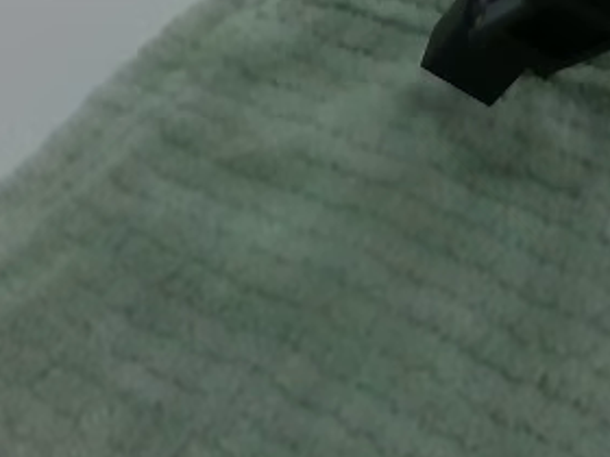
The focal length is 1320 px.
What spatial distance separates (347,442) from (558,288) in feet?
0.180

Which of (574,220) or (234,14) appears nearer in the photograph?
(574,220)

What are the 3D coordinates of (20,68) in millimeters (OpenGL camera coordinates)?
(-77, 43, -357)

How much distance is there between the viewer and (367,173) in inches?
11.97

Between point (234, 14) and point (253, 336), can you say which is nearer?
point (253, 336)

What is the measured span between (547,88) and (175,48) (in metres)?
0.096

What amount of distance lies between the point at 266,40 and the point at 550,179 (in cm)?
8.6

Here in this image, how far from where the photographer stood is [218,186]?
0.309m

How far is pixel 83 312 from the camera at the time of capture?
29.1 centimetres

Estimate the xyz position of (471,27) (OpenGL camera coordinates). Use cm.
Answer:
(3.5, 4.3, -28.1)

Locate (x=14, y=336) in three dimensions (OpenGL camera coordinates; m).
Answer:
(-0.064, -0.024, -0.290)

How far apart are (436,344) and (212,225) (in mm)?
62

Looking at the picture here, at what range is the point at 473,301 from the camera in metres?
0.276

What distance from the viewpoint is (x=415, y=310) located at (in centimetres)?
27.7

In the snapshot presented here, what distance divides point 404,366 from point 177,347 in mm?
49

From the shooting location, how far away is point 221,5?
34.9 centimetres

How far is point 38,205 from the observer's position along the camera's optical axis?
317mm

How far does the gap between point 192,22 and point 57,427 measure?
12.3cm

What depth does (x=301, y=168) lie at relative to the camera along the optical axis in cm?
30.8

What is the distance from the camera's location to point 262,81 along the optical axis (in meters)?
0.328
